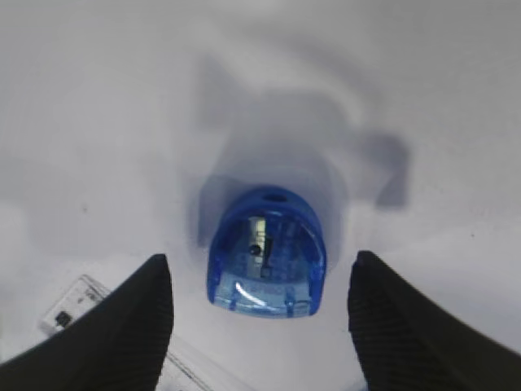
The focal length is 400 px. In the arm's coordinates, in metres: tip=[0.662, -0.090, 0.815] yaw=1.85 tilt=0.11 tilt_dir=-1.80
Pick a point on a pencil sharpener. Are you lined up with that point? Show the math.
Pencil sharpener: at (267, 252)
Going straight down, the gripper lands at: (258, 261)
Offset right in the picture: about 0.003 m
Offset up in the picture: about 0.003 m
Picture right, in the arm's axes = (cos(yaw), sin(yaw)) = (cos(1.85), sin(1.85)) = (-0.276, 0.961)
Picture up, in the arm's axes = (-sin(yaw), cos(yaw)) = (-0.961, -0.276)
Move = offset right * picture right + offset up * picture up = 0.003 * (-0.276, 0.961) + 0.003 * (-0.961, -0.276) = (-0.004, 0.002) m
Goal = tip + move = (0.662, -0.090) + (-0.004, 0.002) = (0.658, -0.088) m
Length of the move = sqrt((-0.004)^2 + 0.002^2) = 0.004 m
Lined up (within 0.02 m)? 0.004 < 0.02, so yes
